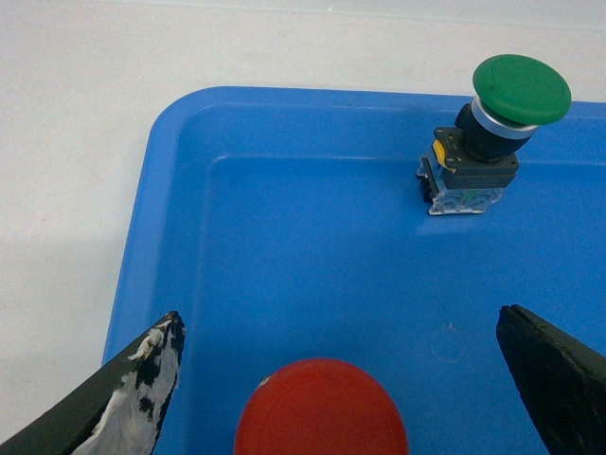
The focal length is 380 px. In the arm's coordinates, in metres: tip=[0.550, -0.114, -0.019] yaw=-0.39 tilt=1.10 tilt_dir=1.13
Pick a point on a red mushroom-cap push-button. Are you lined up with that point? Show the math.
Red mushroom-cap push-button: at (320, 409)
Where the gripper would land if lowered vertically: (317, 373)
Gap right in the image ≈ -0.008 m
Gap up in the image ≈ -0.023 m
Image right, in the arm's axes = (cos(yaw), sin(yaw)) = (cos(-0.39), sin(-0.39)) = (0.925, -0.380)
Image up, in the arm's axes = (-sin(yaw), cos(yaw)) = (0.380, 0.925)
Move = gap right × image right + gap up × image up = -0.008 × (0.925, -0.380) + (-0.023) × (0.380, 0.925) = (-0.016, -0.018) m
Goal = tip + move = (0.550, -0.114) + (-0.016, -0.018) = (0.534, -0.132) m
Distance to move = √((-0.016)² + (-0.018)²) = 0.024 m
Lined up (within 0.02 m)? 0.024 ≥ 0.02, so no
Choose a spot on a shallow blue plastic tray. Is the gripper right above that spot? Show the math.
Shallow blue plastic tray: at (285, 237)
Where the gripper would land if lowered vertically: (317, 373)
Gap right in the image ≈ -0.014 m
Gap up in the image ≈ 0.063 m
Image right, in the arm's axes = (cos(yaw), sin(yaw)) = (cos(-0.39), sin(-0.39)) = (0.925, -0.380)
Image up, in the arm's axes = (-sin(yaw), cos(yaw)) = (0.380, 0.925)
Move = gap right × image right + gap up × image up = -0.014 × (0.925, -0.380) + 0.063 × (0.380, 0.925) = (0.011, 0.064) m
Goal = tip + move = (0.550, -0.114) + (0.011, 0.064) = (0.561, -0.050) m
Distance to move = √(0.011² + 0.064²) = 0.065 m
Lined up (within 0.02 m)? 0.065 ≥ 0.02, so no
